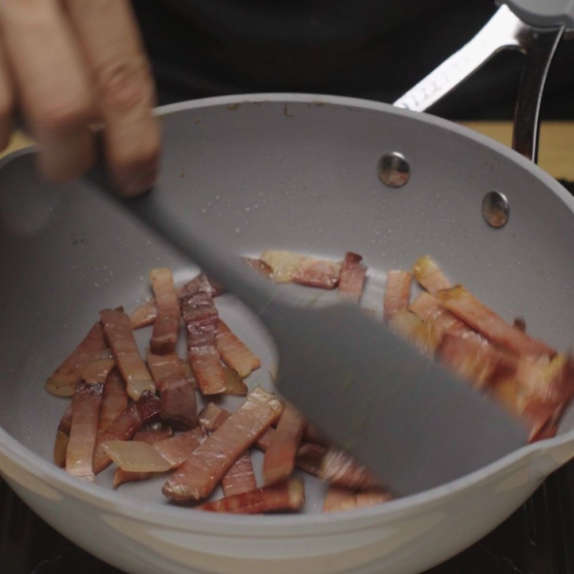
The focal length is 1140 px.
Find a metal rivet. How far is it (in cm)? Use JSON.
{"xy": [393, 169], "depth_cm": 50.2}
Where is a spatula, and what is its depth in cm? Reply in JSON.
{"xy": [356, 375], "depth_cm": 39.1}
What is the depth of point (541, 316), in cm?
46.3
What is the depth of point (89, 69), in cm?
33.9
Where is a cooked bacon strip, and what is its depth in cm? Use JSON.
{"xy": [491, 323], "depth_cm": 46.1}
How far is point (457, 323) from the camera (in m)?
0.471
